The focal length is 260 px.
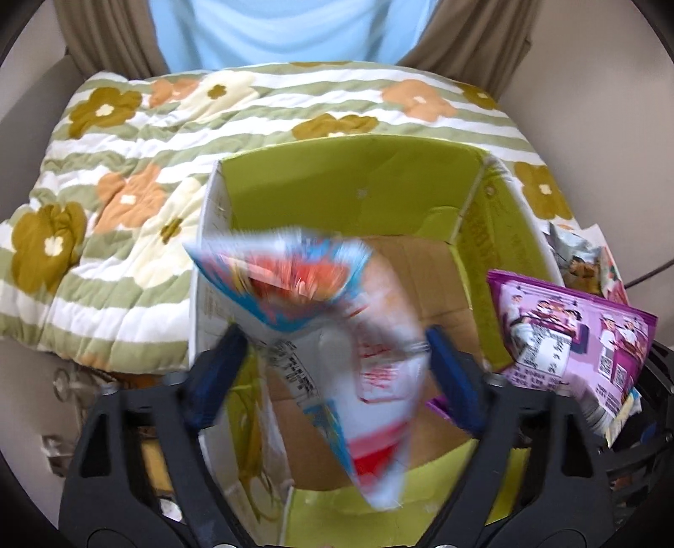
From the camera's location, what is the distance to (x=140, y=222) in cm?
46.8

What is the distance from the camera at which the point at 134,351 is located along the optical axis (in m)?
0.355

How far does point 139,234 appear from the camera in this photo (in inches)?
18.01

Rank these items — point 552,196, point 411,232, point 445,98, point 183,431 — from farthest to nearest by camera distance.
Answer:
point 445,98
point 552,196
point 411,232
point 183,431

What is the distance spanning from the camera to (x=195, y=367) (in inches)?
3.03

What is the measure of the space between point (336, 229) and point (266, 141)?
465 millimetres

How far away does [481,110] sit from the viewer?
2.650ft

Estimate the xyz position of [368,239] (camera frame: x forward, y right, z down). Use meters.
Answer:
(0.274, 0.035, -0.022)

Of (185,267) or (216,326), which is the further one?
(185,267)

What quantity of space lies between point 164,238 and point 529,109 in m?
1.503

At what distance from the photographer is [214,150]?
0.562 meters

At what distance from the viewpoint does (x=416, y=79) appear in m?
0.800

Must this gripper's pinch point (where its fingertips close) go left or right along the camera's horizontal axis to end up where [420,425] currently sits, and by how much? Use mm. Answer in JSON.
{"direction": "right", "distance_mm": 80}

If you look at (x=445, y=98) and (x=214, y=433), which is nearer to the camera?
(x=214, y=433)

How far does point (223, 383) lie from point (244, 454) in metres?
0.090

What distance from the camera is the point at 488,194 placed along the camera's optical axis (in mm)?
216

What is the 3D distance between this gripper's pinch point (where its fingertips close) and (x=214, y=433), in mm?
86

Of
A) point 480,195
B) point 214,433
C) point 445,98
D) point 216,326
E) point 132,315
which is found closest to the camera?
point 214,433

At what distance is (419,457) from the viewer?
0.606 ft

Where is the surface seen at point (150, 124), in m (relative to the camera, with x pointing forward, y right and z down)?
(0.560, -0.564, -0.414)

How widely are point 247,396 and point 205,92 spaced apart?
33.81 inches

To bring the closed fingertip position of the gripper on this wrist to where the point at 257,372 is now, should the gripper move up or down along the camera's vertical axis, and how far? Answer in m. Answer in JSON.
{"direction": "down", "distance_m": 0.060}

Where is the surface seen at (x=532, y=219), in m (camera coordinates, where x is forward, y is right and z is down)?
(0.177, 0.171, -0.035)

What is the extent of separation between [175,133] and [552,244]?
2.849 feet

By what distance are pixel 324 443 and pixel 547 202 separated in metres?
0.887

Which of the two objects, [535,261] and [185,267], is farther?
[185,267]

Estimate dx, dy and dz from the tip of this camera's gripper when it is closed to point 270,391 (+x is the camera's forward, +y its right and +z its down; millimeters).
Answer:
(75, -58, 83)
